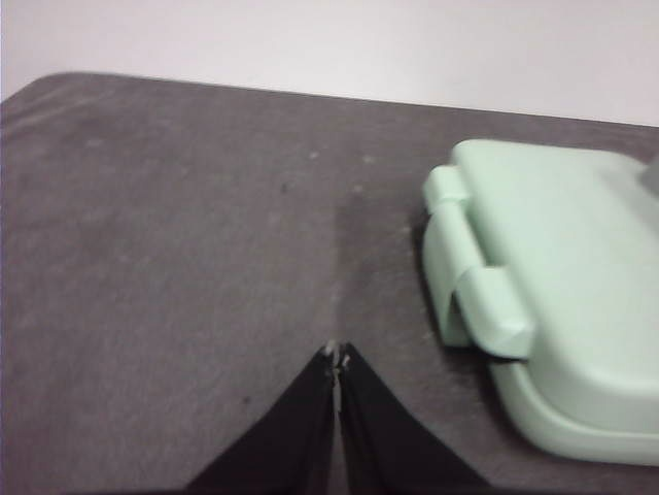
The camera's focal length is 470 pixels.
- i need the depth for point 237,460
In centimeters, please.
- Somewhere near 7.3 centimeters.
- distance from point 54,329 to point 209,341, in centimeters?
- I get 9.9 centimeters.
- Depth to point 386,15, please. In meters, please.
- Depth: 0.634 meters.
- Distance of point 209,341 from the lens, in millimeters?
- 306 millimeters or so.
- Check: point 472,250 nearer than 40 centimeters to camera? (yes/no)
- yes
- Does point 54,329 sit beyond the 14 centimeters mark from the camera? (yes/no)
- yes
